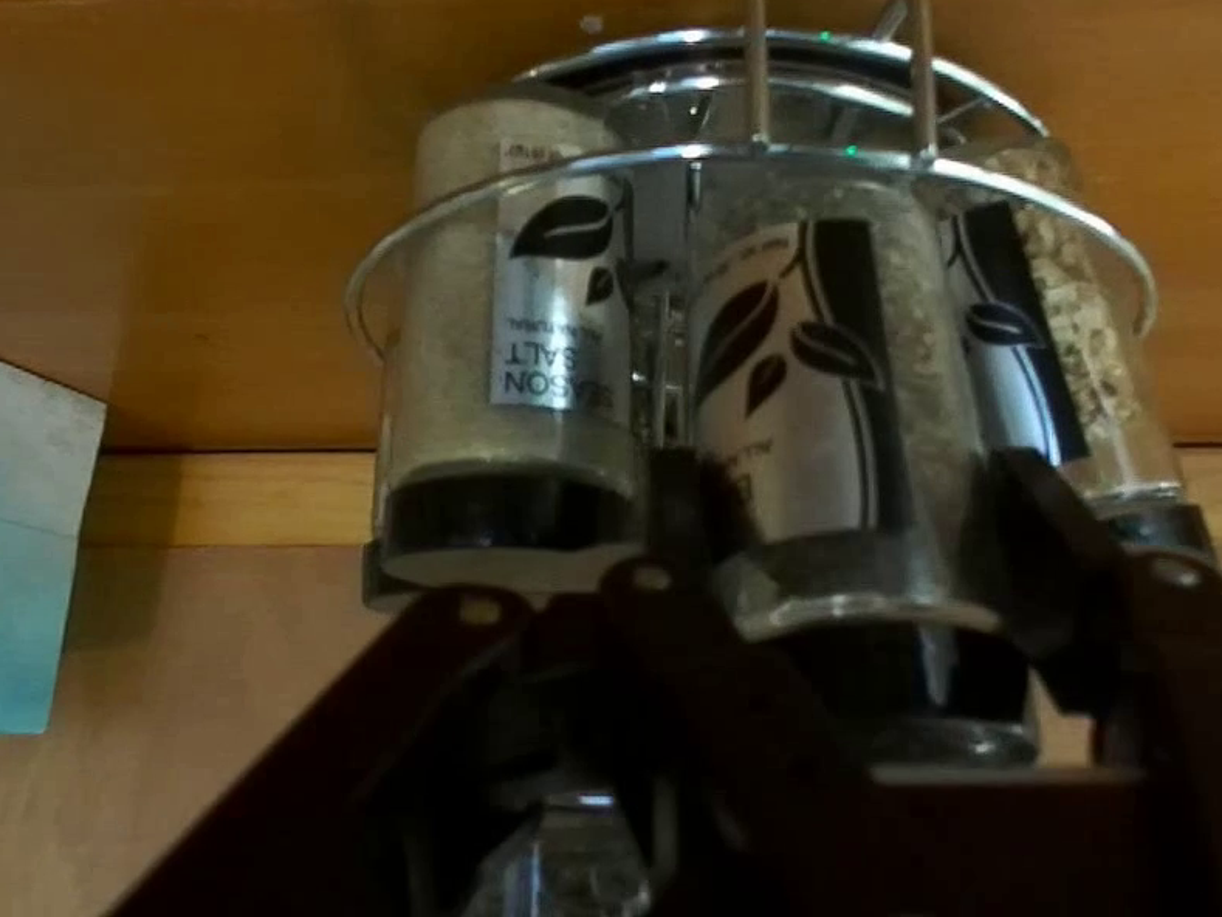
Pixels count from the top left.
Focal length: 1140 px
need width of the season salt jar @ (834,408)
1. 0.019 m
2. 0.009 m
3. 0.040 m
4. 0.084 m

3

